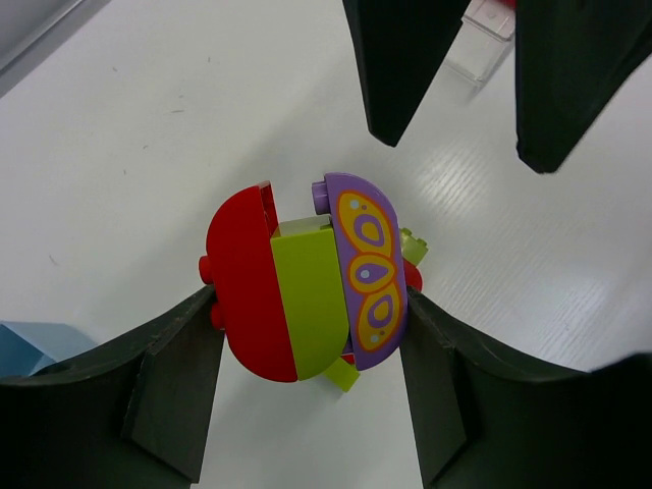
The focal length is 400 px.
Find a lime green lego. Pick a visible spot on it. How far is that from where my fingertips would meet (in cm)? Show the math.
Where the fingertips would meet: at (311, 294), depth ≈ 14.9 cm
Lime green lego: at (304, 250), depth ≈ 11.7 cm
Ahead = object depth - fingertip depth = 11.7 - 14.9 = -3.2 cm
Right of the fingertips ≈ -0.1 cm
Down from the fingertips ≈ -1.7 cm
Distance = √(ahead² + right² + down²) = √((-3.2)² + (-0.1)² + (-1.7)²) = 3.6 cm
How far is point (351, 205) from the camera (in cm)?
11.5
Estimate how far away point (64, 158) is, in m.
0.396
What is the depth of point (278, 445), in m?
0.332
